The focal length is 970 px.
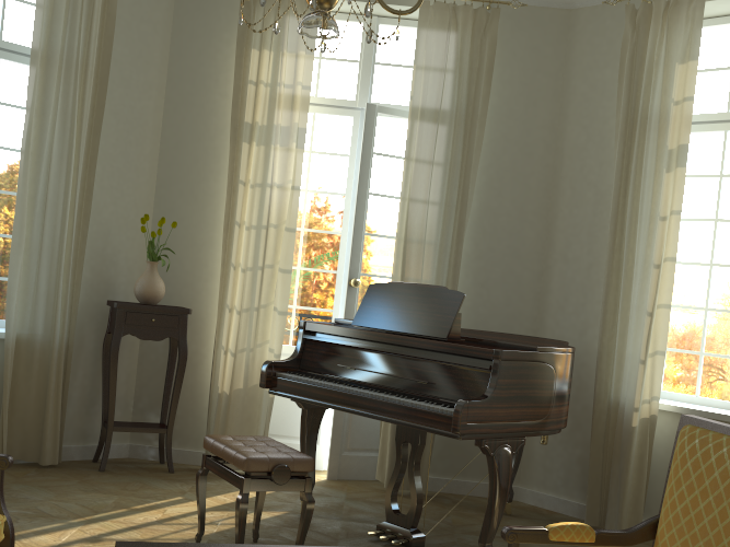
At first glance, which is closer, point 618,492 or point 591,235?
point 618,492

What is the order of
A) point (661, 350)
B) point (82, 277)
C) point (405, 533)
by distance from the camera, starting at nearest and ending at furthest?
point (405, 533) → point (661, 350) → point (82, 277)

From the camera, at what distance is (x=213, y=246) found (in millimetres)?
6922

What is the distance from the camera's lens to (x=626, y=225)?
6275 millimetres

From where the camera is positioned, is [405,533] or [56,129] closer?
[405,533]

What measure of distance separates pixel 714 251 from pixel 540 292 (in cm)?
120

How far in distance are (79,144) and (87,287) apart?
0.98 m

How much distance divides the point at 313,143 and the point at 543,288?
1.99 meters

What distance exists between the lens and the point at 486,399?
4.57m

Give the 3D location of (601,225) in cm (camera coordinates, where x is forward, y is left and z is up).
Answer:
(657, -159, 32)

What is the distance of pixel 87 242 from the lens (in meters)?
6.59

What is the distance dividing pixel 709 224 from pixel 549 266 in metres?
1.09

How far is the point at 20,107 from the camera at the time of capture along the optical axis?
6.53 metres

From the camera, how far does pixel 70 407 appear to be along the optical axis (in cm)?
657

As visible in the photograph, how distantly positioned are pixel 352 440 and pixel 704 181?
9.78ft

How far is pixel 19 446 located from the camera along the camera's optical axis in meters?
6.24

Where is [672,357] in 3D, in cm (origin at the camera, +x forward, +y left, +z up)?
(646, -204, -56)

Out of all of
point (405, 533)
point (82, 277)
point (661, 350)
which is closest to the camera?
point (405, 533)

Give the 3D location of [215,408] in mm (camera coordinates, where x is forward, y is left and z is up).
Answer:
(6752, 1049, -946)

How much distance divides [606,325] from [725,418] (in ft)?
3.00

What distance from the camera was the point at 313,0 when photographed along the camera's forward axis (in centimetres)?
277

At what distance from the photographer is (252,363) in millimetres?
6761

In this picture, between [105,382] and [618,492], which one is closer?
[618,492]
